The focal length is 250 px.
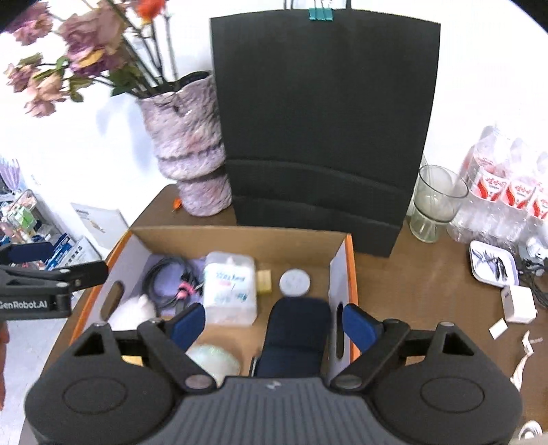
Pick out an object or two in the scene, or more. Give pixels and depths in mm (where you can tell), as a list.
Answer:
- glass [435, 202]
- orange-edged cardboard box [240, 236]: 338 mm
- white disc [295, 282]: 339 mm
- white charger [519, 303]
- yellow block [264, 282]: 341 mm
- dark blue case [298, 329]: 272 mm

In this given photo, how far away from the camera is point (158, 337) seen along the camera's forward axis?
7.6 centimetres

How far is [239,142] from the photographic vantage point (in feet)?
1.040

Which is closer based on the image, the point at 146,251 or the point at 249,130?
the point at 249,130

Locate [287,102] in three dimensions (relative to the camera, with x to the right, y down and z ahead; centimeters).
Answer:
(1.4, -16.4, 25.9)

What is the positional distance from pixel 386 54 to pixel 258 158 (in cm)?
21.2

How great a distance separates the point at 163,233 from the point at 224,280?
132 mm

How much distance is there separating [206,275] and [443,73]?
1.392 feet

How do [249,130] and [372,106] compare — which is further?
[249,130]

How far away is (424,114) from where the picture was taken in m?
0.196

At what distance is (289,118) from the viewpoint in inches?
10.75

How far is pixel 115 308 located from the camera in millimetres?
309

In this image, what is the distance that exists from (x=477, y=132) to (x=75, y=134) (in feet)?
3.267

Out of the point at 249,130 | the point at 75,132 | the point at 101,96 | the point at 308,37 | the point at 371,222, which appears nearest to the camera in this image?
the point at 308,37

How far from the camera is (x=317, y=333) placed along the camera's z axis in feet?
0.872

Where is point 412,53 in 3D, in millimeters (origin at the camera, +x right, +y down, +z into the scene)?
(128, -179, 159)

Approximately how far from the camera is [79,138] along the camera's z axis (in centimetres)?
56.6

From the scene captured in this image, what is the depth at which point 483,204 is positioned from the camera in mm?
301
